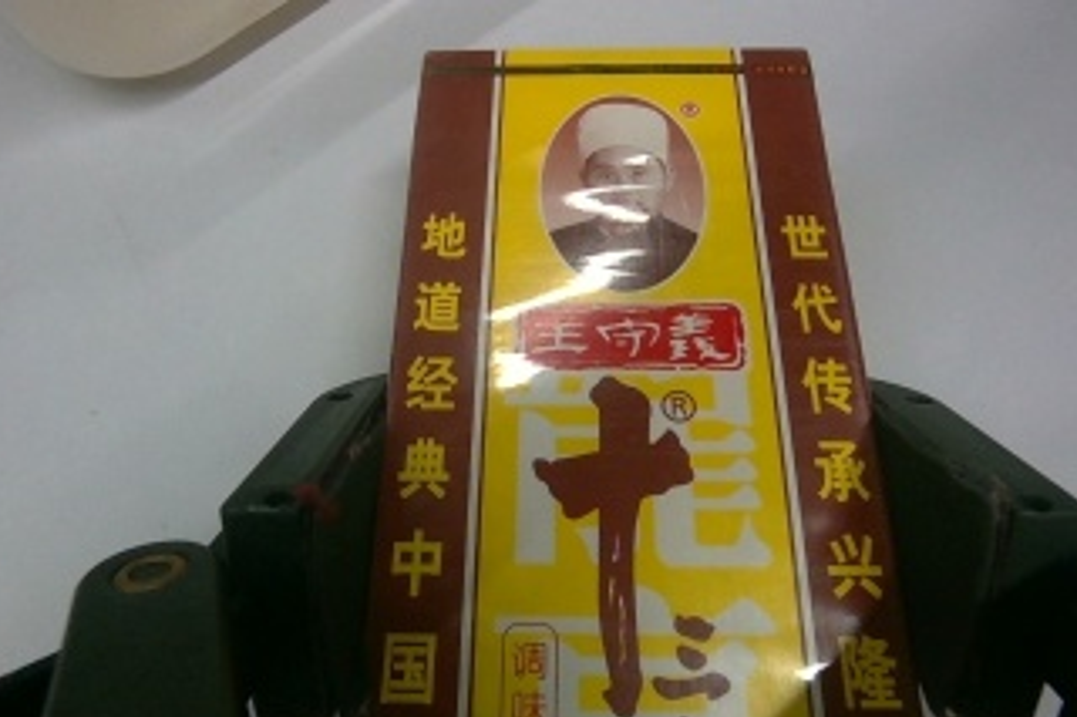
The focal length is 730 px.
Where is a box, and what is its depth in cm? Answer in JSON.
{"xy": [637, 647], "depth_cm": 7.0}
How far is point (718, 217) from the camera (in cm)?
8.9
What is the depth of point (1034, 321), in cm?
11.6
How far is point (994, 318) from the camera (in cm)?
11.7
